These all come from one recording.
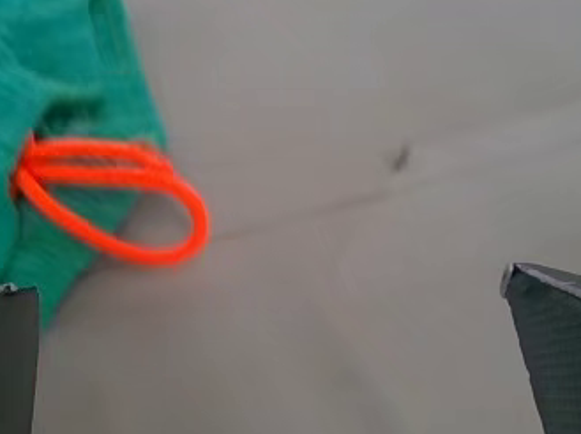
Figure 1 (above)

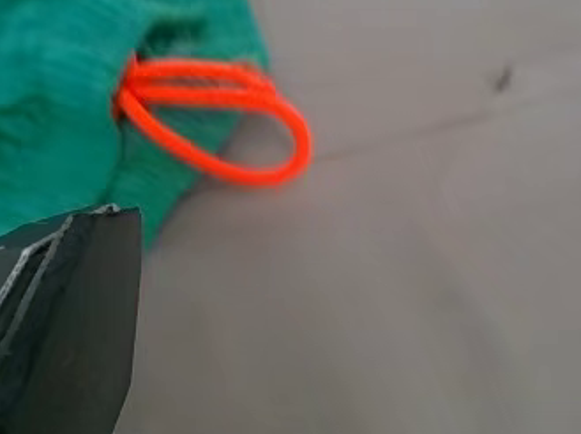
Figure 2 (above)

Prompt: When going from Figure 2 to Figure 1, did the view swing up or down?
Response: up

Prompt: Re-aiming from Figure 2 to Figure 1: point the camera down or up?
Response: up

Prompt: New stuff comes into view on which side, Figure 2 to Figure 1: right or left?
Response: right

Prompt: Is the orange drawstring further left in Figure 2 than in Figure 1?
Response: no

